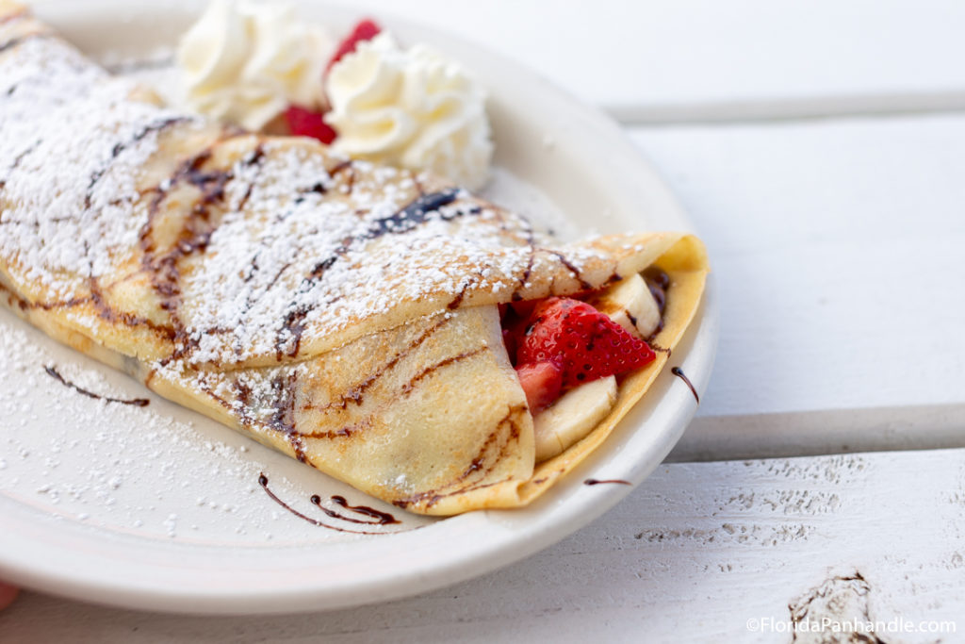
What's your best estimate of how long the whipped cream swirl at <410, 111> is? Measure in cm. 4.9 centimetres
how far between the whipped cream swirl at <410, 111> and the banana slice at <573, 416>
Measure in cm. 12.0 centimetres
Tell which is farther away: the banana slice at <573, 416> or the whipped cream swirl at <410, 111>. the whipped cream swirl
